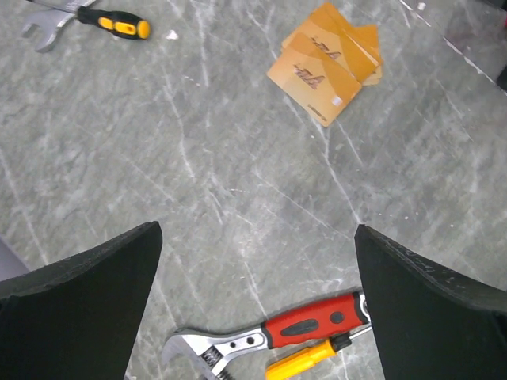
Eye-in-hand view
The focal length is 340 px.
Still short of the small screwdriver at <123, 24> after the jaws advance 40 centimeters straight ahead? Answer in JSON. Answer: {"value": false}
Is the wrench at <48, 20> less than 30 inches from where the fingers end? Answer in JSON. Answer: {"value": true}
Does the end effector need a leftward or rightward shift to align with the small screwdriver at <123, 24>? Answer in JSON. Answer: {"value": "left"}
